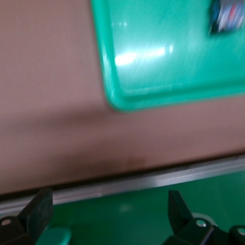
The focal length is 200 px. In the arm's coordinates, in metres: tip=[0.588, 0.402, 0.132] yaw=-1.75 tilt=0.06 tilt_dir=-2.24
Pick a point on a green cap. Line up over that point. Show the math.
Green cap: at (55, 237)
Spot straight below the gripper: (112, 149)
Error right in the picture ≈ -0.070 m
Error up in the picture ≈ -0.088 m
Picture right, in the arm's axes = (cos(yaw), sin(yaw)) = (cos(-1.75), sin(-1.75)) = (-0.178, -0.984)
Picture up, in the arm's axes = (-sin(yaw), cos(yaw)) = (0.984, -0.178)
Move = error right * picture right + error up * picture up = -0.070 * (-0.178, -0.984) + (-0.088) * (0.984, -0.178) = (-0.074, 0.085) m
Goal = tip + move = (0.588, 0.402) + (-0.074, 0.085) = (0.514, 0.487) m
Distance to move = sqrt((-0.074)^2 + 0.085^2) = 0.113 m
Lined up before moving (within 0.02 m)? 0.113 >= 0.02, so no
